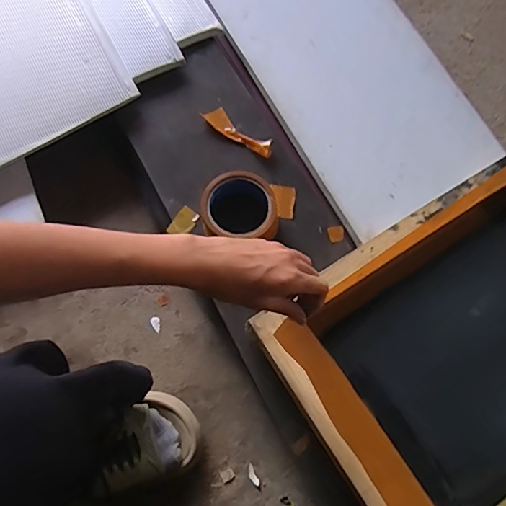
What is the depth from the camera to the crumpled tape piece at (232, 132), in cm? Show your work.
Opposite edges: (201, 113), (270, 156)
Physical size parallel to the image plane ≈ 11.5 cm
Size in pixels = sqrt((270 - 201)^2 + (156 - 113)^2) = 81 px
Focal length ≈ 460 px
Depth = focal length * physical size / size in pixels = 460 * 11.5 / 81 = 65.3 cm
